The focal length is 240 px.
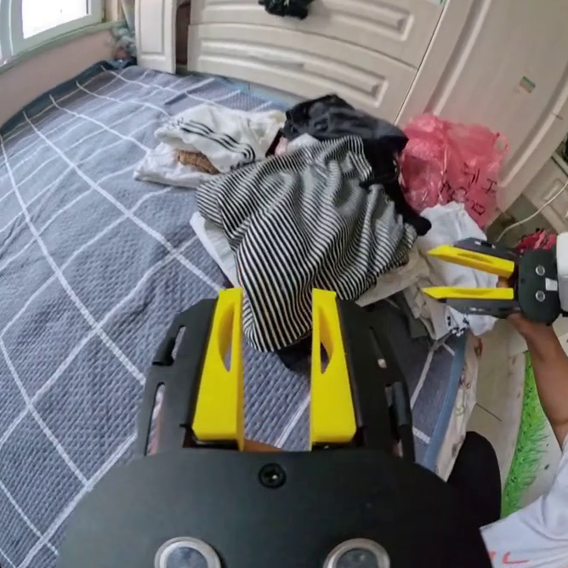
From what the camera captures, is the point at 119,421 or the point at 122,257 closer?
the point at 119,421

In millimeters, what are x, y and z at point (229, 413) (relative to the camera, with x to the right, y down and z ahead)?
(-16, 39, 64)

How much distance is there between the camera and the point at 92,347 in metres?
0.256

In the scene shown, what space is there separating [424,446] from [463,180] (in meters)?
0.562

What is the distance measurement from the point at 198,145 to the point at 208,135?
29 millimetres

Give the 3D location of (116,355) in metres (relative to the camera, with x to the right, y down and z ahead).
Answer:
(-0.222, 0.093, 0.262)

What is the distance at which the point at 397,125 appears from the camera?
1.802ft

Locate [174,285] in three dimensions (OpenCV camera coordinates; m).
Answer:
(-0.160, 0.001, 0.328)

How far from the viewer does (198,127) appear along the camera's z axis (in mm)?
391

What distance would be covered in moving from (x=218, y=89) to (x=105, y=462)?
1065 mm

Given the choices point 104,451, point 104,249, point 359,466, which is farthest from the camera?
point 104,249

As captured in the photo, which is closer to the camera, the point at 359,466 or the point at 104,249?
the point at 359,466

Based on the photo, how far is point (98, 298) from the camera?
290 millimetres

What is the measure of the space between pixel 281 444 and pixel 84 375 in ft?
0.906

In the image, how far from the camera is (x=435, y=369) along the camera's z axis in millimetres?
342

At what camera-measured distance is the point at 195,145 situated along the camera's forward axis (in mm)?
388

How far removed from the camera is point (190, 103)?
2.028ft

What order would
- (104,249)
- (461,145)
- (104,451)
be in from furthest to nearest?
(461,145), (104,249), (104,451)

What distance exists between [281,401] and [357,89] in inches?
30.59

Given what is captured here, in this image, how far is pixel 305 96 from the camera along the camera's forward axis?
2.006ft

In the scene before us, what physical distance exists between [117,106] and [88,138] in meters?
0.230

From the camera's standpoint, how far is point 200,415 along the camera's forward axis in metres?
0.063

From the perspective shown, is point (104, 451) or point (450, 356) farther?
point (450, 356)
